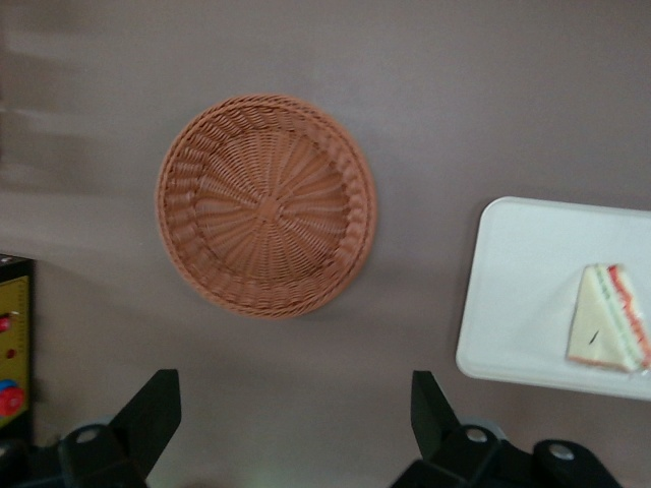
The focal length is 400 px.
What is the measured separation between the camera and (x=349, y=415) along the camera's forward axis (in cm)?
61.7

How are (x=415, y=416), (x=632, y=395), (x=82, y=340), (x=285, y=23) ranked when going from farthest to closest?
(x=82, y=340)
(x=632, y=395)
(x=285, y=23)
(x=415, y=416)

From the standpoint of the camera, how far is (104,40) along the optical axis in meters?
0.545

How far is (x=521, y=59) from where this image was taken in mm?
510

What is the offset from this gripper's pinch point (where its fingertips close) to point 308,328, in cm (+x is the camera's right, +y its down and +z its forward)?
(-1.7, 6.8, 43.3)

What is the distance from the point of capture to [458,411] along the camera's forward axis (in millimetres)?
602

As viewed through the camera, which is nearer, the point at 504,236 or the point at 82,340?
the point at 504,236

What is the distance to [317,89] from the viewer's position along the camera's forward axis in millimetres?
535

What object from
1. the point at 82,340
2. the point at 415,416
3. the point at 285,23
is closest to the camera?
the point at 415,416

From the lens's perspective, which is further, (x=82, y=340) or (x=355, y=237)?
(x=82, y=340)

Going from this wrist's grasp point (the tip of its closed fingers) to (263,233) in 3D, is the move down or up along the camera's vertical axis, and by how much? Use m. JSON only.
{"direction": "up", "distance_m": 0.075}

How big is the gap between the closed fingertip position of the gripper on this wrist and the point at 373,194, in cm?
36.0

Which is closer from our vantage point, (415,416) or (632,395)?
(415,416)

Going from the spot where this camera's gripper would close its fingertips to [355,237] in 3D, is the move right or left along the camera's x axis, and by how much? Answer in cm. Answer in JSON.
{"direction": "right", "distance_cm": 4.8}

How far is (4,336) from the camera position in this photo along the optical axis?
0.572 meters

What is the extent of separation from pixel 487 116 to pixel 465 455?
51.8 centimetres

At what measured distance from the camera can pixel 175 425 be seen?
14.7cm

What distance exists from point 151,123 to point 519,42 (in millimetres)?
510

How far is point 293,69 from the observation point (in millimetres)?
533

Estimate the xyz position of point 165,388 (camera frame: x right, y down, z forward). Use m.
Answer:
(-0.056, 0.048, 0.134)

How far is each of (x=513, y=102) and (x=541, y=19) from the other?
0.340ft

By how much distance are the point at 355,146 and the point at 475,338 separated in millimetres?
328

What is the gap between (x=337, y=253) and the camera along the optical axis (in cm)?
55.1

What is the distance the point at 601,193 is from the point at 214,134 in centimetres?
52.8

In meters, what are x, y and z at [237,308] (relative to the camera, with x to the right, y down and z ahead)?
(-0.125, 0.082, 0.544)

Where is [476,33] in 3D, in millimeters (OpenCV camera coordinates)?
(192, -281, 508)

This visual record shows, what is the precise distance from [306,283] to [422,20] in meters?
0.381
